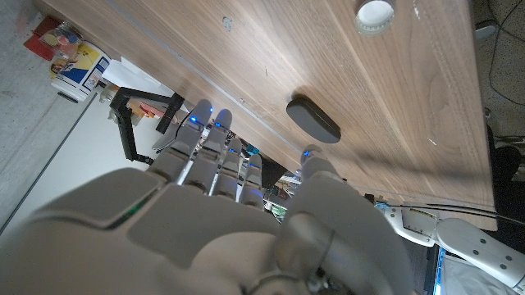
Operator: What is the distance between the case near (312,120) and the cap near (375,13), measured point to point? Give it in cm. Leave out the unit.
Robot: 21.9
